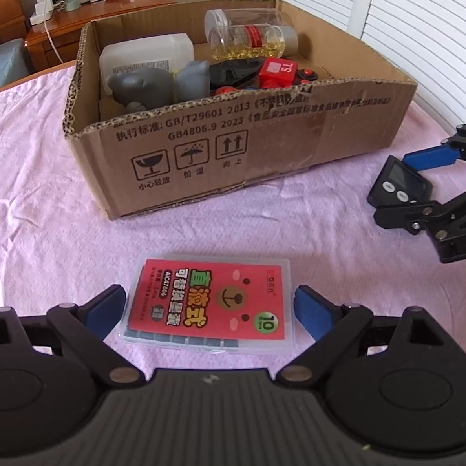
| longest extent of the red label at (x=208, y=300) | 3.0 inches |
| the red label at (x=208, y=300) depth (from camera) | 5.6 inches |
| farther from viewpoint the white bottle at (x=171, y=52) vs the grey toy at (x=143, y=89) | the white bottle |
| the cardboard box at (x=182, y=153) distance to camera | 6.3 inches |
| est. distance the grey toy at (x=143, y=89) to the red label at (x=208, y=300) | 5.5 inches |
